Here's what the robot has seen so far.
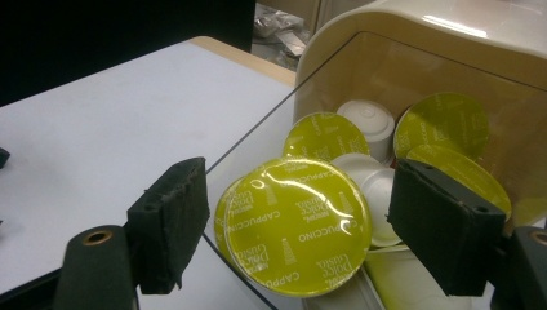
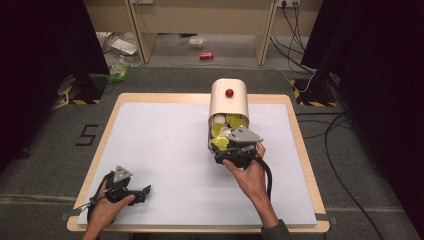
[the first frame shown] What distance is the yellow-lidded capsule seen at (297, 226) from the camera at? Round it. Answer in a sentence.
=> The distance between the camera and the yellow-lidded capsule seen at (297, 226) comes out to 10 centimeters.
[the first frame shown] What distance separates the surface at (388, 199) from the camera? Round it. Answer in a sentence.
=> From the lens, the surface at (388, 199) is about 13 centimeters away.
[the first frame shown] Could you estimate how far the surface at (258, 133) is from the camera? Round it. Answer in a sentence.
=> Seen from the camera, the surface at (258, 133) lies at a depth of 37 centimeters.
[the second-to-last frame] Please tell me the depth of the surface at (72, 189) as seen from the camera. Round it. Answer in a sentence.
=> Measured from the camera, the surface at (72, 189) is 29 centimeters away.
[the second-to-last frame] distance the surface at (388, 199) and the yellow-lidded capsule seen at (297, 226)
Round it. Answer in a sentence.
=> distance from the surface at (388, 199) to the yellow-lidded capsule seen at (297, 226) is roughly 5 centimeters
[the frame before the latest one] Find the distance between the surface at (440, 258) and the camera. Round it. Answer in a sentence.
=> The surface at (440, 258) is at a depth of 7 centimeters.
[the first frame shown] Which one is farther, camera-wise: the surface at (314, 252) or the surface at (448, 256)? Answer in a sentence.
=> Between the surface at (314, 252) and the surface at (448, 256), the more distant from the lens is the surface at (314, 252).
